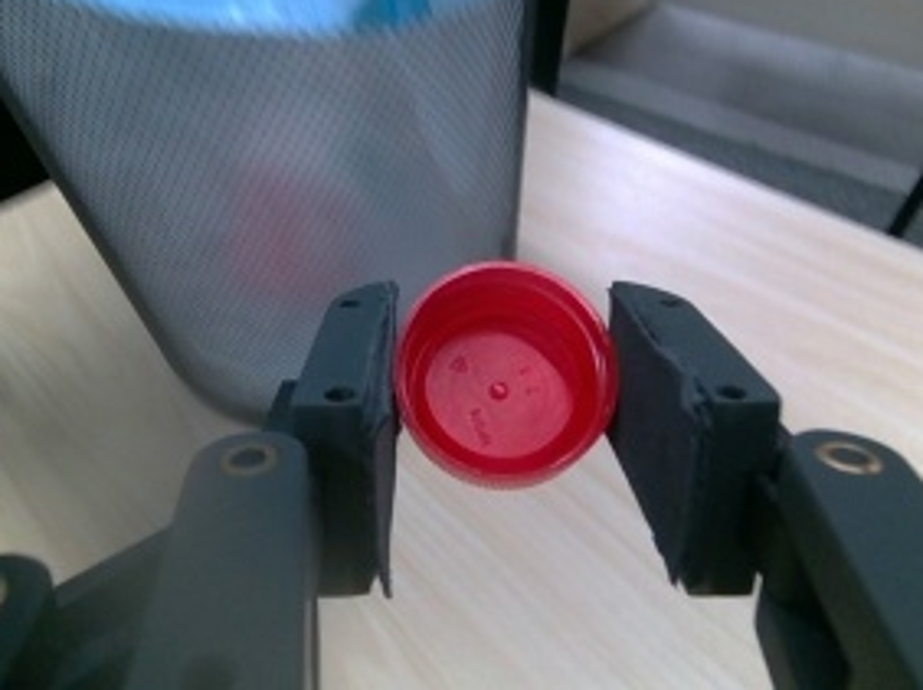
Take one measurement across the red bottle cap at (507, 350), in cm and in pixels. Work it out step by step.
True span ≈ 2.9 cm
Endpoints: (507, 263), (507, 485)
Span in the image = 485 - 263 = 222 px
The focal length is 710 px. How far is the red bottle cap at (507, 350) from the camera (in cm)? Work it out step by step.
Depth = focal length × true span / span in the image = 710 × 2.9 / 222 = 9.3 cm
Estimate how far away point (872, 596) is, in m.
0.052
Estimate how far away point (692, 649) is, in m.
0.250
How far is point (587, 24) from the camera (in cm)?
198.0
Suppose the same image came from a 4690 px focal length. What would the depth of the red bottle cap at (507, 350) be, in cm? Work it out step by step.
Depth = focal length × true span / span in the image = 4690 × 2.9 / 222 = 61.3 cm
